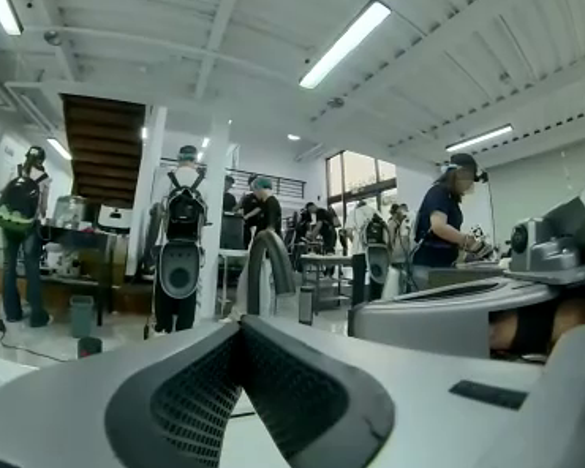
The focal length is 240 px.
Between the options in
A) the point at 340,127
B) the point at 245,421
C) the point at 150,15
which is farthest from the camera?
the point at 340,127

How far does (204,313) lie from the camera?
8.767ft

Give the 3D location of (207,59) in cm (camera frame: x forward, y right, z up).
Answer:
(200.2, -83.8, 183.7)

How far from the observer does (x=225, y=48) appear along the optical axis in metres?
2.054

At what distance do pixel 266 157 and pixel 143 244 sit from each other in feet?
11.072

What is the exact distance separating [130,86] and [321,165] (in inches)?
181.60

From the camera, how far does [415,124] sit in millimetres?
3790

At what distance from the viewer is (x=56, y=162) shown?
347.6 centimetres

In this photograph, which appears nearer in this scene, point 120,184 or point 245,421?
point 245,421

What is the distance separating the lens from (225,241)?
318.9cm

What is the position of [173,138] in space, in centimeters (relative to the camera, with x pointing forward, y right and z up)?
(484.5, -276.5, 223.0)

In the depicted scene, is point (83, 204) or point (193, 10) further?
point (83, 204)

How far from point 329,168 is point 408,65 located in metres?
3.829

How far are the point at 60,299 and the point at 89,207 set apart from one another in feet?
6.196

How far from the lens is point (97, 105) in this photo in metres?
2.465

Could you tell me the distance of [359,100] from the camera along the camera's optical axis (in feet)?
9.451

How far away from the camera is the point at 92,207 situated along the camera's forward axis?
116.52 inches

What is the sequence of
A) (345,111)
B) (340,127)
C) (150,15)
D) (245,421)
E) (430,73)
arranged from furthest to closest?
1. (340,127)
2. (345,111)
3. (430,73)
4. (150,15)
5. (245,421)

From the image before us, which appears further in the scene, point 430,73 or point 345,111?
point 345,111

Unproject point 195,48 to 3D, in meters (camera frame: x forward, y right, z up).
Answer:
(1.784, -0.896, 1.815)

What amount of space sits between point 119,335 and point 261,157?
442.2 centimetres

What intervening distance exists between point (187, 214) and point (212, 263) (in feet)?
3.483

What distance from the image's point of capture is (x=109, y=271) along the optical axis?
7.065ft
